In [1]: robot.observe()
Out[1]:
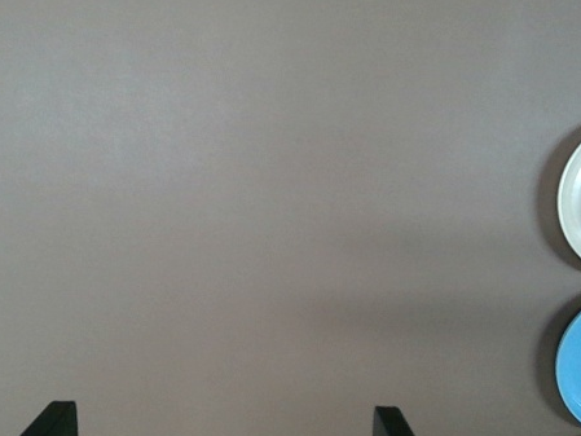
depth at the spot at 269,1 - 60 cm
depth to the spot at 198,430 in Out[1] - 65 cm
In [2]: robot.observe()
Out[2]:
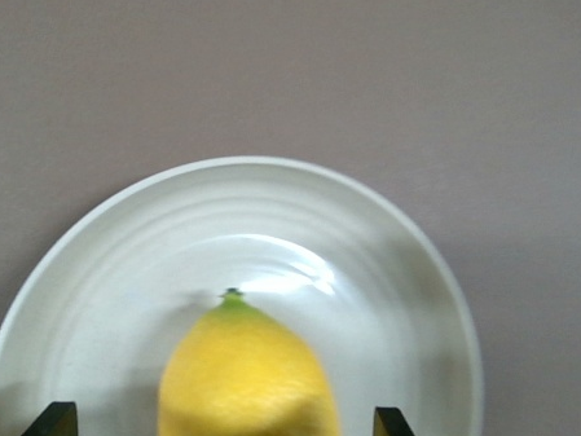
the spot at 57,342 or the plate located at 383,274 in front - the spot at 57,342
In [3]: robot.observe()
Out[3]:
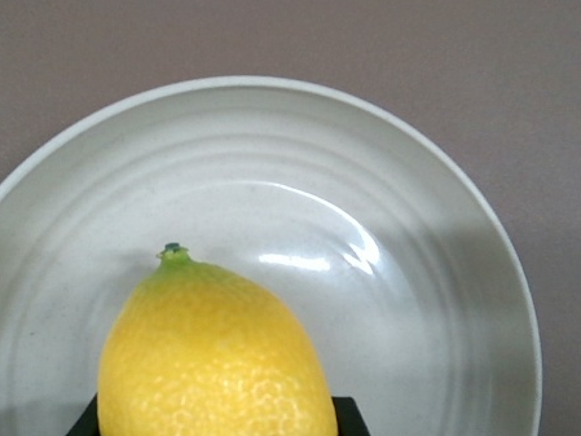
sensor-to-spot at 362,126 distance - 17 cm
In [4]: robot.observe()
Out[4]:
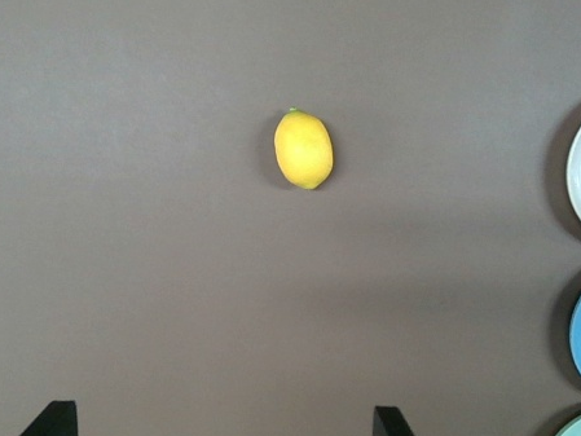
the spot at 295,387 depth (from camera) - 64 cm
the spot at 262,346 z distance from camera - 63 cm
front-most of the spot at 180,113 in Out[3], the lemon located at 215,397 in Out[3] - the lemon located at 215,397 in Out[3]
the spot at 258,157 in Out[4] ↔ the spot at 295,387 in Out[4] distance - 30 cm
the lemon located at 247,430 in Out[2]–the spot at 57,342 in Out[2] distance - 8 cm
